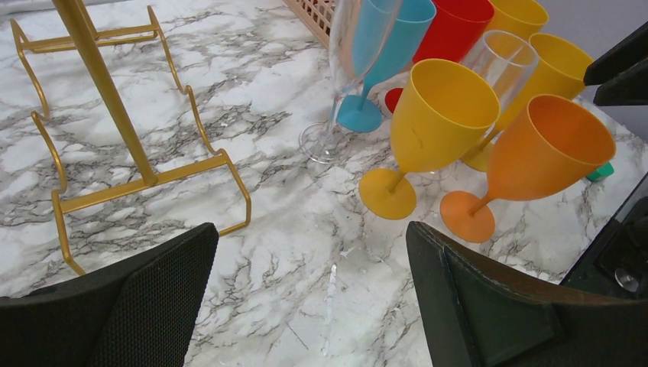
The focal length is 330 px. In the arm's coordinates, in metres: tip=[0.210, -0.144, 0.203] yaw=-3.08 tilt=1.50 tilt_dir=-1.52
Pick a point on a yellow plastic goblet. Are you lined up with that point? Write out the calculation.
Yellow plastic goblet: pixel (444, 126)
Spot straight below the gripper: (277, 329)
Gap right in the image ≈ 0.111 m
Gap up in the image ≈ 0.119 m
Image right, in the arm's axes = (cos(yaw), sin(yaw)) = (cos(-3.08), sin(-3.08)) = (-0.998, -0.062)
Image up, in the arm's axes = (-sin(yaw), cos(yaw)) = (0.062, -0.998)
Move = gap right · image right + gap up · image up = 0.111 · (-0.998, -0.062) + 0.119 · (0.062, -0.998) = (-0.103, -0.126) m
Goal = tip + move = (0.210, -0.144) + (-0.103, -0.126) = (0.107, -0.270) m
Length of the move = √((-0.103)² + (-0.126)²) = 0.163 m
Lined up (within 0.02 m)? 0.163 ≥ 0.02, so no
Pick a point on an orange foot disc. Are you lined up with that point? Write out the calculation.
Orange foot disc: pixel (473, 227)
Spot straight below the gripper: (277, 329)
Gap right in the image ≈ 0.232 m
Gap up in the image ≈ 0.126 m
Image right, in the arm's axes = (cos(yaw), sin(yaw)) = (cos(-3.08), sin(-3.08)) = (-0.998, -0.062)
Image up, in the arm's axes = (-sin(yaw), cos(yaw)) = (0.062, -0.998)
Move = gap right · image right + gap up · image up = 0.232 · (-0.998, -0.062) + 0.126 · (0.062, -0.998) = (-0.224, -0.140) m
Goal = tip + move = (0.210, -0.144) + (-0.224, -0.140) = (-0.014, -0.284) m
Length of the move = √((-0.224)² + (-0.140)²) = 0.264 m
Lined up (within 0.02 m)? 0.264 ≥ 0.02, so no
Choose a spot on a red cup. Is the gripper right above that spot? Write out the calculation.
Red cup: pixel (462, 24)
Spot straight below the gripper: (277, 329)
Gap right in the image ≈ 0.169 m
Gap up in the image ≈ 0.286 m
Image right, in the arm's axes = (cos(yaw), sin(yaw)) = (cos(-3.08), sin(-3.08)) = (-0.998, -0.062)
Image up, in the arm's axes = (-sin(yaw), cos(yaw)) = (0.062, -0.998)
Move = gap right · image right + gap up · image up = 0.169 · (-0.998, -0.062) + 0.286 · (0.062, -0.998) = (-0.151, -0.296) m
Goal = tip + move = (0.210, -0.144) + (-0.151, -0.296) = (0.059, -0.440) m
Length of the move = √((-0.151)² + (-0.296)²) = 0.332 m
Lined up (within 0.02 m)? 0.332 ≥ 0.02, so no
